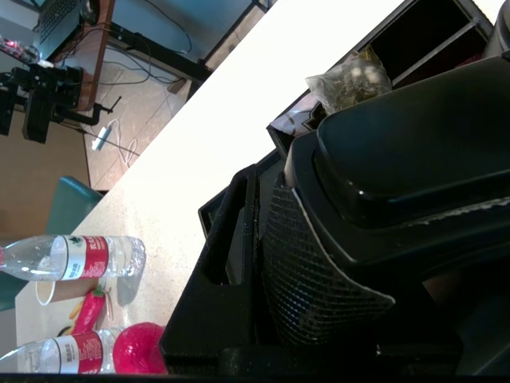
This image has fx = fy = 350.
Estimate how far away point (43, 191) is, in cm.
245.4
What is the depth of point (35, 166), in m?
2.52
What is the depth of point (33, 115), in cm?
91.3
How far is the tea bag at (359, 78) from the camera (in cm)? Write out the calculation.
Real size ≈ 4.9 cm
Edge pixels: (316, 98), (384, 68)
Size in the image = √((384 − 316)² + (98 − 68)²) = 74 px
Distance = focal length × real size ÷ size in the image = 350 × 4.9 ÷ 74 = 23.2 cm
